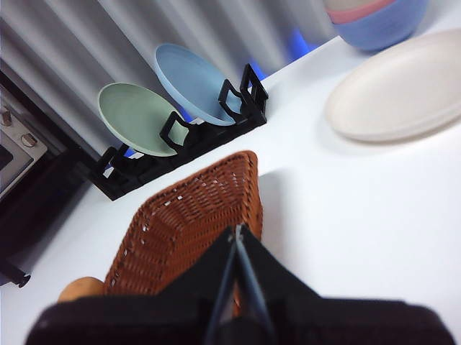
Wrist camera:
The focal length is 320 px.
Across and up/down, how far is the tan potato from where the TCP is pointing?
A) right by 18 cm, down by 20 cm
B) left by 18 cm, down by 20 cm
C) right by 18 cm, up by 20 cm
D) left by 18 cm, up by 20 cm
Answer: B
How far away does the tan potato sit from the point where this was shot?
A) 59 cm
B) 39 cm
C) 26 cm
D) 17 cm
Answer: B
If the hand keeps moving straight where it points, how far until the fingertips are level with the brown wicker basket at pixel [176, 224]?
A) 43 cm
B) 30 cm
C) 64 cm
Answer: B
Looking at the image, does the brown wicker basket sit to the right of the end effector?
A) No
B) Yes
Answer: A
